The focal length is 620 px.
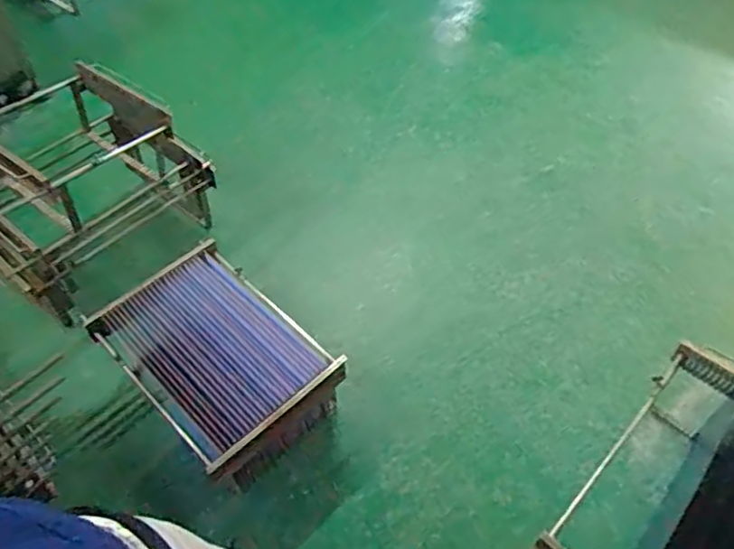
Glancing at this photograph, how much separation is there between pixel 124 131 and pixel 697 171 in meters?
2.210

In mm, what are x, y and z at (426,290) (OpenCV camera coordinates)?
(197, 53, 2080)

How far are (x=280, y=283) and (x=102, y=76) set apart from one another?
96.3cm

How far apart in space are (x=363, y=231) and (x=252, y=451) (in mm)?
895

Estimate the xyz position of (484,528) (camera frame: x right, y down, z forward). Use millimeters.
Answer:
(299, 645, 1583)

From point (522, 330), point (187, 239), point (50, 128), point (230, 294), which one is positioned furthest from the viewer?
point (50, 128)

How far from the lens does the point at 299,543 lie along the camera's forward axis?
1547 millimetres

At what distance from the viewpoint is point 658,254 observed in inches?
85.07

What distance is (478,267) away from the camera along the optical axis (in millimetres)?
2135

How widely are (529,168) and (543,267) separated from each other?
1.748ft

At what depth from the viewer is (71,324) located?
195.0 centimetres

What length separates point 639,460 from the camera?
166.7 centimetres

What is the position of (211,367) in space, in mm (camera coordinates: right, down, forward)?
(-430, 257, 1731)

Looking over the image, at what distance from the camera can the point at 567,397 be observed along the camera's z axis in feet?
5.879

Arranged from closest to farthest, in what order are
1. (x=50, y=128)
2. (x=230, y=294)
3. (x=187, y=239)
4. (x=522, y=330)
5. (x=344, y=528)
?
(x=344, y=528), (x=230, y=294), (x=522, y=330), (x=187, y=239), (x=50, y=128)

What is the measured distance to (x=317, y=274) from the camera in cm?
210.3

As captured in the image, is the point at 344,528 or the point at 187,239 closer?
the point at 344,528

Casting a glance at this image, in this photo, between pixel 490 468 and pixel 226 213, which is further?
pixel 226 213

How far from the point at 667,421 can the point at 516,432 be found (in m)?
0.417

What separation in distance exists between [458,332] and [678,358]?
623 mm

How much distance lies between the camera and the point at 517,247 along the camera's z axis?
7.177 ft

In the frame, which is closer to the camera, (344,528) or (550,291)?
(344,528)

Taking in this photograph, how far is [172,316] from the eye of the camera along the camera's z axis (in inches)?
68.41
